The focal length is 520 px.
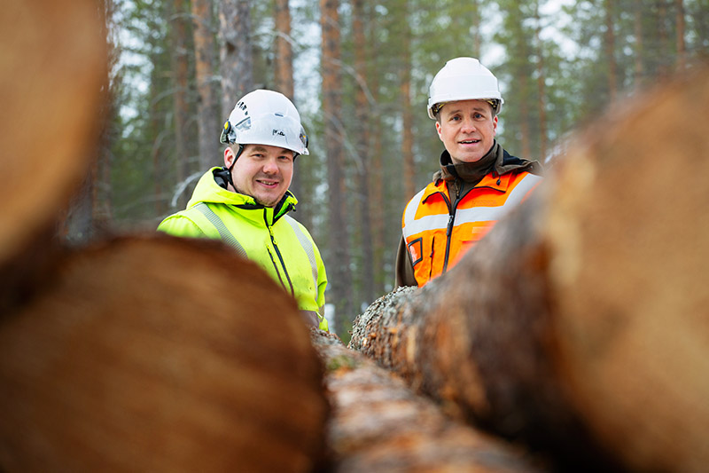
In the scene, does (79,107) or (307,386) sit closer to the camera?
(79,107)

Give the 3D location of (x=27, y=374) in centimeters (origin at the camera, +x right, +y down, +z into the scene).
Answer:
(-66, 28, 104)

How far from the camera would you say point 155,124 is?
54.4 feet

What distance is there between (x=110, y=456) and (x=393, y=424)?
2.32 feet

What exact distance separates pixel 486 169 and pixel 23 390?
356 cm

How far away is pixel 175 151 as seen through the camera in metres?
17.1

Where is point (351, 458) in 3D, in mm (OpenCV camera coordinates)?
(-8, 558, 1298)

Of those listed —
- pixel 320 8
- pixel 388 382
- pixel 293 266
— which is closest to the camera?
pixel 388 382

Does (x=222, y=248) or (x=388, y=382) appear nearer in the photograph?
(x=222, y=248)

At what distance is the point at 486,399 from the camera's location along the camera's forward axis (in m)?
1.37

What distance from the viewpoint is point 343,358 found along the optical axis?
2148 mm

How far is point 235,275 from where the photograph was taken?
121 cm

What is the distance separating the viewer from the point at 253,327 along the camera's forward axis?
1.18 m

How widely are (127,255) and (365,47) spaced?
1620 centimetres

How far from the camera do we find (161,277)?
3.72 ft

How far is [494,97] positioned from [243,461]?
11.8 feet

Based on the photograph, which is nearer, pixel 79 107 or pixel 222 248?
pixel 79 107

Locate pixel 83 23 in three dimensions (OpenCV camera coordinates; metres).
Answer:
(-0.52, -0.41, 0.99)

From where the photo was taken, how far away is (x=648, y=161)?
3.21 feet

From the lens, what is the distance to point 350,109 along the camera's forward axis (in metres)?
16.8

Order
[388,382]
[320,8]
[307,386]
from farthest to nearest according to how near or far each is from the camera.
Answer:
[320,8] > [388,382] > [307,386]

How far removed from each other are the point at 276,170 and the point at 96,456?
9.70 ft

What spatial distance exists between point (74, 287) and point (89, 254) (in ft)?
0.27
